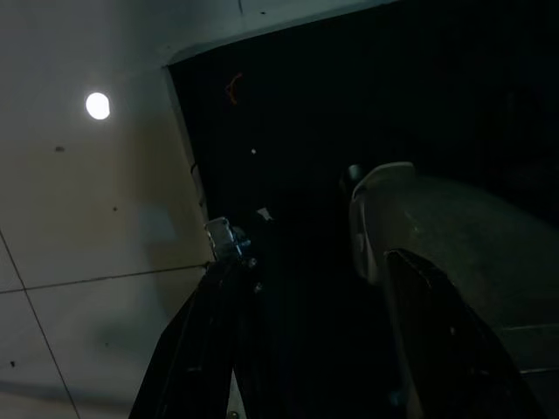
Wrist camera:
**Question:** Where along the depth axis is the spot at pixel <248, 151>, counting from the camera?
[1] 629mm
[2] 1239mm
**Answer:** [1] 629mm

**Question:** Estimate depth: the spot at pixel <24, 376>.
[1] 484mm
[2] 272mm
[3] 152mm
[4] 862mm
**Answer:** [4] 862mm

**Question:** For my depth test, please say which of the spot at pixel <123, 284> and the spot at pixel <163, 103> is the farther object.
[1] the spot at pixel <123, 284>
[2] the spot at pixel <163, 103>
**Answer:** [1] the spot at pixel <123, 284>

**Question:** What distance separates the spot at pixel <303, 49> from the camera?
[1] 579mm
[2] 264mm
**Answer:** [1] 579mm

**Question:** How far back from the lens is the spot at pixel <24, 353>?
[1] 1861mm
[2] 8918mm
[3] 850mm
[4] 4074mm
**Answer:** [3] 850mm

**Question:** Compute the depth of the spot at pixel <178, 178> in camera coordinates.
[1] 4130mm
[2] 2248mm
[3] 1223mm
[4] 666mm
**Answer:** [4] 666mm

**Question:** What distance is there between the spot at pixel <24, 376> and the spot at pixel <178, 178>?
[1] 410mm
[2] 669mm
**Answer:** [2] 669mm

